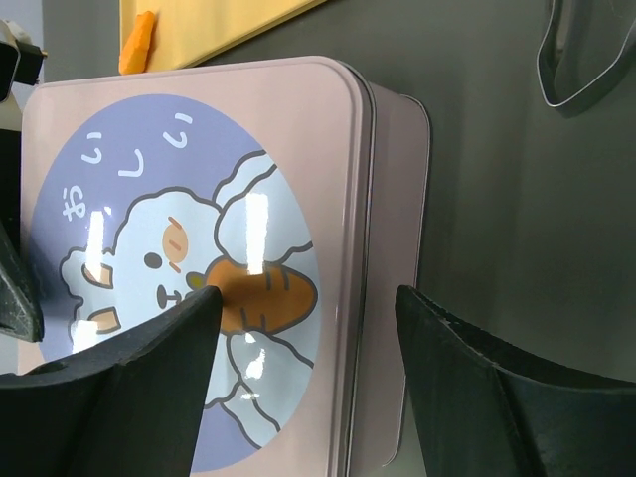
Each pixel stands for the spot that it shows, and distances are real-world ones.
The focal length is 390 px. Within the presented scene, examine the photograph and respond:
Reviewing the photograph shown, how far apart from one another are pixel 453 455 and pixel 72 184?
195mm

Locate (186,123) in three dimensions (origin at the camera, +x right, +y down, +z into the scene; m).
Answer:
(-0.050, -0.045, 0.147)

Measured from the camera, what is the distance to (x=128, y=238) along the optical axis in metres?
0.168

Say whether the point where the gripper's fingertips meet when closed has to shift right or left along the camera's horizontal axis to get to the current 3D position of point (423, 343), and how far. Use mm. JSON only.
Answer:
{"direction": "right", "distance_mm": 35}

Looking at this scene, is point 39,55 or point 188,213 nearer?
point 188,213

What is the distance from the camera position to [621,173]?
0.119 meters

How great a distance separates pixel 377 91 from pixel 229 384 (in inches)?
4.54

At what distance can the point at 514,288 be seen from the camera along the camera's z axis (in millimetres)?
142

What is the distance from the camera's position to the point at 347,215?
0.393 ft

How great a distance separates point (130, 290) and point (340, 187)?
108 mm

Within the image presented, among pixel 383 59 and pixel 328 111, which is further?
pixel 383 59

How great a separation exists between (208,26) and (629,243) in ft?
0.947

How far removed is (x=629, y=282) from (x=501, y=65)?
86mm

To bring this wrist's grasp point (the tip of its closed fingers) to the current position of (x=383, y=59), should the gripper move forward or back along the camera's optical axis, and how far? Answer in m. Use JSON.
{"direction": "forward", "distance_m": 0.030}

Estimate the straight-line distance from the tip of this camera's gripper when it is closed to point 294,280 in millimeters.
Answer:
23

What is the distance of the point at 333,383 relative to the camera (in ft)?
0.415

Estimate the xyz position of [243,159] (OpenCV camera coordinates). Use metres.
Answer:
(-0.025, -0.028, 0.134)

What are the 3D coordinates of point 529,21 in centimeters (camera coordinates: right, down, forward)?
(7.4, -7.8, 13.6)

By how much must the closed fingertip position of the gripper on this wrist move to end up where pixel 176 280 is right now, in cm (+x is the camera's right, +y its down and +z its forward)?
(-5.2, -0.5, 0.5)

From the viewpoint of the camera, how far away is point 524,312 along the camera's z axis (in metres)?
0.140

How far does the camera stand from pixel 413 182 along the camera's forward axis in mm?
152

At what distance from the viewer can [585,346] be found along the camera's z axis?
0.127 m

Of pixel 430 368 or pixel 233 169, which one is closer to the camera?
pixel 430 368

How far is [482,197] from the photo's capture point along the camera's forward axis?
0.150m

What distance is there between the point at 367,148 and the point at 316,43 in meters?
0.120

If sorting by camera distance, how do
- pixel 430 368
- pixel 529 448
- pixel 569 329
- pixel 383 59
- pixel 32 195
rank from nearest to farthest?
pixel 529 448, pixel 430 368, pixel 569 329, pixel 383 59, pixel 32 195

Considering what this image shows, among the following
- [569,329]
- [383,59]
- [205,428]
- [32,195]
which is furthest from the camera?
[32,195]
